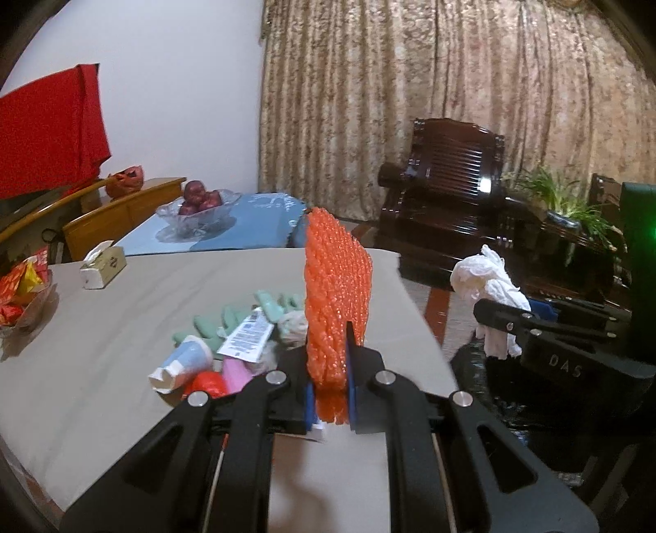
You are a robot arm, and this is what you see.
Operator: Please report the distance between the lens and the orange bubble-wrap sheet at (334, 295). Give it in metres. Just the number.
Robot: 0.12
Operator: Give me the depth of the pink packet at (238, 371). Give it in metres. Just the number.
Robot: 0.24
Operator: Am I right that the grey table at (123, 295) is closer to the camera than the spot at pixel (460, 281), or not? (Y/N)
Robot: N
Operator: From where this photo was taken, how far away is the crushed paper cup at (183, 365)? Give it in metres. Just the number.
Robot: 0.21
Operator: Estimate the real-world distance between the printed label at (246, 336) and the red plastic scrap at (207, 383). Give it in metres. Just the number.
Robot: 0.08
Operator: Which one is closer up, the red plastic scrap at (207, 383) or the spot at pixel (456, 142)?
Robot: red plastic scrap at (207, 383)
